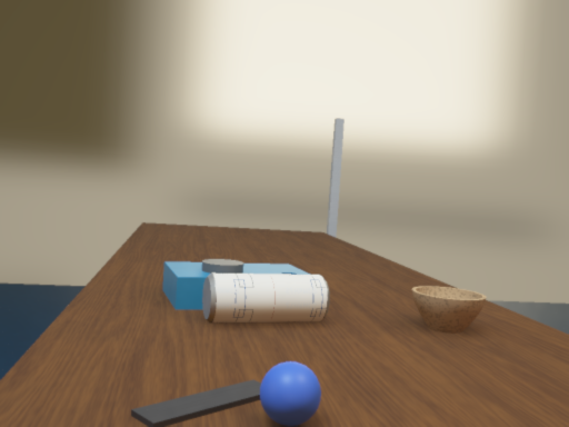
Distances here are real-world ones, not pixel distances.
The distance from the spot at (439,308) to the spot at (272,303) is 18.3 cm.
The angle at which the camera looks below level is 3°.
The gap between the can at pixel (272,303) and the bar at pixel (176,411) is 17.3 cm.
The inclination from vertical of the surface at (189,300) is 0°.
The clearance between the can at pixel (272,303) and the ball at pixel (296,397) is 22.5 cm.
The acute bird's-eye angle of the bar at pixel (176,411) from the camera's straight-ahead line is 45°.
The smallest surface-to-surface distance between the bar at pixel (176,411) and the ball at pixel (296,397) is 2.4 cm.
